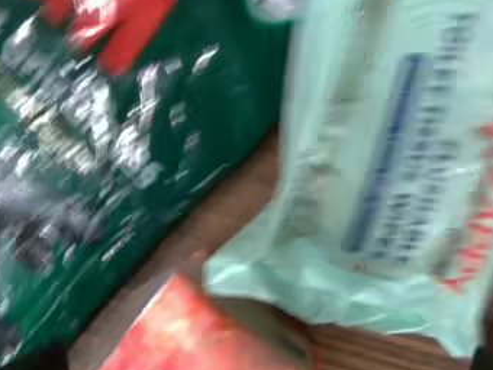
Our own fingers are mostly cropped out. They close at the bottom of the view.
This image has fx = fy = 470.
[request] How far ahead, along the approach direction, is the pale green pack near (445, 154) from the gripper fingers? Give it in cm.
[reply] Approximately 3 centimeters.
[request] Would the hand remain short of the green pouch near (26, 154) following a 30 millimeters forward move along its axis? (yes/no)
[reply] Yes.
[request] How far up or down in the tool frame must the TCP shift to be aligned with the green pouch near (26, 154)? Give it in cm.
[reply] Up by 2 centimeters.
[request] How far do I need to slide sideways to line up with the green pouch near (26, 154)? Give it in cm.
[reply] Left by 8 centimeters.
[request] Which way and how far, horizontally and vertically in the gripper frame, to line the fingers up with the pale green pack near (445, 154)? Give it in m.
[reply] Right by 0.04 meters / up by 0.03 meters.
